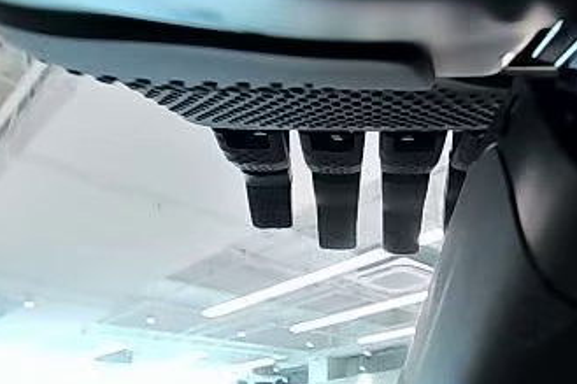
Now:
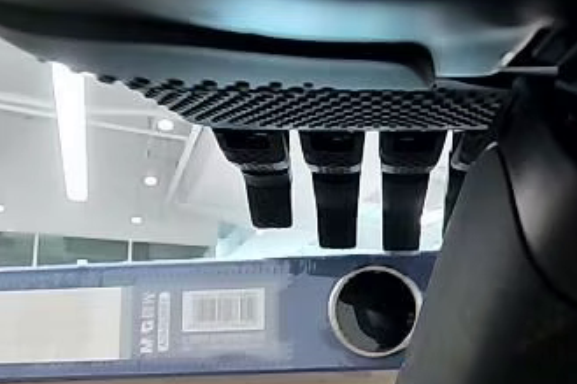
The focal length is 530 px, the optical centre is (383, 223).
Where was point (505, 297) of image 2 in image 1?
on the gripper
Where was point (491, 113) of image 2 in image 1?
on the gripper
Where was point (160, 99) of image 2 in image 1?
on the gripper
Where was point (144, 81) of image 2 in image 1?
on the gripper
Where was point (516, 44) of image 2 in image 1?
on the gripper
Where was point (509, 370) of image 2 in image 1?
on the gripper
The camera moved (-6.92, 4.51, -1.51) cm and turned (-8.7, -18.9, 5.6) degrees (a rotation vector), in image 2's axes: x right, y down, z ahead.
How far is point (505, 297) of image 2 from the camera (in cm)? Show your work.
Match in image 1: it moves with the camera, so can't triangulate
Depth ≈ 6.5 cm
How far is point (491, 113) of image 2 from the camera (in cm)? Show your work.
Match in image 1: it moves with the camera, so can't triangulate
Depth ≈ 9.0 cm
